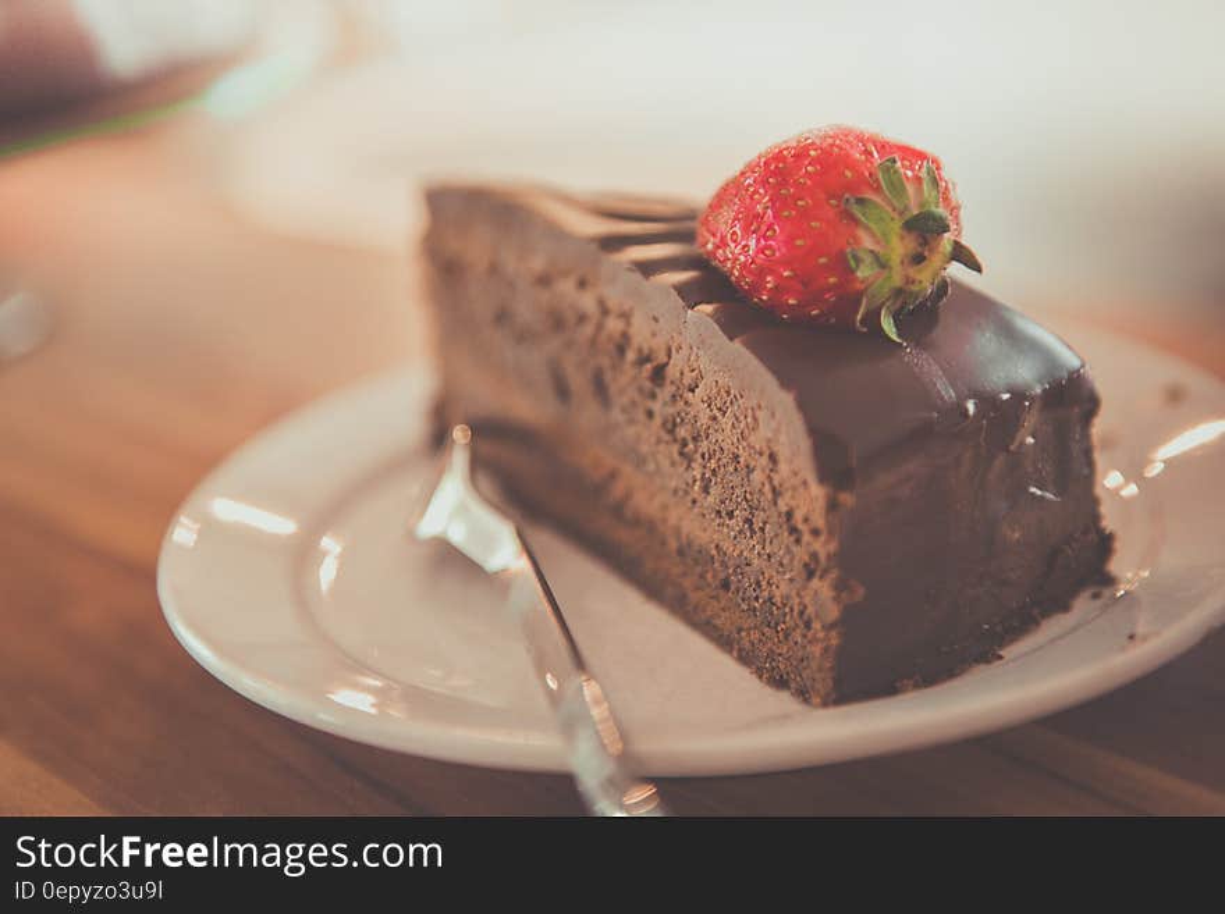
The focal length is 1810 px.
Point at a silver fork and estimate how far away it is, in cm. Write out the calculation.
Location: (540, 635)
Opposite edges: (451, 431), (635, 813)
Span in the image = sqrt((635 - 451)^2 + (813 - 431)^2) = 424 px
Physical span ≈ 5.9 cm
Distance from the camera = focal length * physical span / span in the image = 1810 * 5.9 / 424 = 25.2 cm
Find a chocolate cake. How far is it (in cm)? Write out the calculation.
Location: (769, 443)
Opposite edges: (429, 287), (1086, 582)
Span in the image = sqrt((1086 - 429)^2 + (582 - 287)^2) = 720 px
Physical span ≈ 10.2 cm
Distance from the camera = focal length * physical span / span in the image = 1810 * 10.2 / 720 = 25.6 cm
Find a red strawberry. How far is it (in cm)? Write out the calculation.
Location: (837, 230)
Opposite edges: (698, 224), (959, 233)
Span in the image = sqrt((959 - 698)^2 + (233 - 224)^2) = 261 px
Physical span ≈ 3.5 cm
Distance from the camera = focal length * physical span / span in the image = 1810 * 3.5 / 261 = 24.3 cm
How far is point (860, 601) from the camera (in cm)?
24.2
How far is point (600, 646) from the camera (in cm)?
26.8
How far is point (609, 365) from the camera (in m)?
0.295
